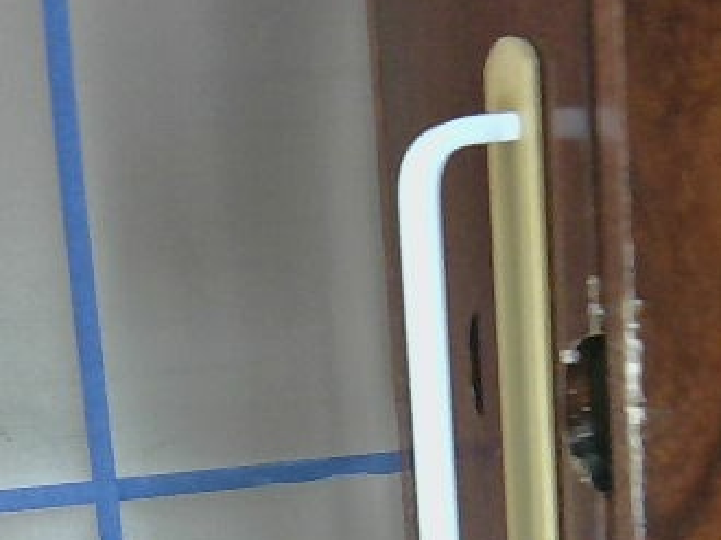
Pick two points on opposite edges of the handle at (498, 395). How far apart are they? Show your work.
Real size ~ 3.8 cm
Edges: (412, 400), (552, 393)
Size in the image = sqrt((552 - 412)**2 + (400 - 393)**2) = 140 px
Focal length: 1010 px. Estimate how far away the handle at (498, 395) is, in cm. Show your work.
Depth = focal length * real size / size in the image = 1010 * 3.8 / 140 = 27.4 cm
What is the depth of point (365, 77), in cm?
42.7
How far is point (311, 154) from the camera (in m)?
0.43
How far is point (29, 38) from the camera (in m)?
0.40
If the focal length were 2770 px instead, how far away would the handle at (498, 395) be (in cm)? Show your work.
Depth = focal length * real size / size in the image = 2770 * 3.8 / 140 = 75.2 cm
